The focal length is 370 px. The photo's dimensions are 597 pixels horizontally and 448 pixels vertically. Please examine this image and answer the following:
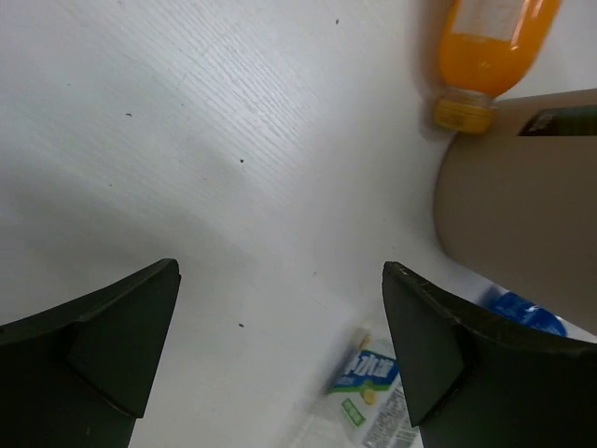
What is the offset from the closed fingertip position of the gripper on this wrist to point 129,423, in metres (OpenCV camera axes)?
(-0.043, 0.041, -0.042)

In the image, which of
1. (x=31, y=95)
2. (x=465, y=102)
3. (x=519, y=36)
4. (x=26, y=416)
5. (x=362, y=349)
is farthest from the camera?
(x=362, y=349)

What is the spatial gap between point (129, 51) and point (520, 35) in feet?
0.751

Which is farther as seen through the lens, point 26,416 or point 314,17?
point 314,17

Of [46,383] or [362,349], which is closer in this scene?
[46,383]

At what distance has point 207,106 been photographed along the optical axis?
220 mm

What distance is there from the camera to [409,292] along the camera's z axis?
11.5 cm

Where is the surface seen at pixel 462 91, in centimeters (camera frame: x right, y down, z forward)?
(12.1, -9.6, 25.7)

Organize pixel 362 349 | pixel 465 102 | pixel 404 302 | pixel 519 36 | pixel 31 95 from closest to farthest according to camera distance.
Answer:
1. pixel 404 302
2. pixel 31 95
3. pixel 519 36
4. pixel 465 102
5. pixel 362 349

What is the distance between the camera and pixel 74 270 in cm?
21.5

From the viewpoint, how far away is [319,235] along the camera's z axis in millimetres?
276

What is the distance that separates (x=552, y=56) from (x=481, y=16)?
0.508 feet

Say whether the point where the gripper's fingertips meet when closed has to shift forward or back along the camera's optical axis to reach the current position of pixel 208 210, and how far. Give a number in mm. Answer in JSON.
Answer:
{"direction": "forward", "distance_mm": 88}

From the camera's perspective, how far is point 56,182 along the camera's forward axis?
0.655ft

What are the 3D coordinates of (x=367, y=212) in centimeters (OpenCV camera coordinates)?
(6.0, -1.2, 28.8)

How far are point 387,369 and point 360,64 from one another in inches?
8.71

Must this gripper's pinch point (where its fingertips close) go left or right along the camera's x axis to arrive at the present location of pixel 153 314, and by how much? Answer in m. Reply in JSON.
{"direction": "left", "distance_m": 0.042}

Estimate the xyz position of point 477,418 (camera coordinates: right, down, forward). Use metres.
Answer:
(0.038, 0.039, 0.074)

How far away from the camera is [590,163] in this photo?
0.207 meters

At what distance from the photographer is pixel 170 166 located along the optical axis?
22.1cm

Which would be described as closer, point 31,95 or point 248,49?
point 31,95

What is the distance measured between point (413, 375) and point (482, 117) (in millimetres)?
214

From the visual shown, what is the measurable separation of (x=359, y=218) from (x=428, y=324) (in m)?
0.192

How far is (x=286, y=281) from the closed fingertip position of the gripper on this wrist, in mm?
128

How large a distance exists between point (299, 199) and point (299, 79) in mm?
80

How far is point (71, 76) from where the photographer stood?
0.623 feet

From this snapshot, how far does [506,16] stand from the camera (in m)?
0.216
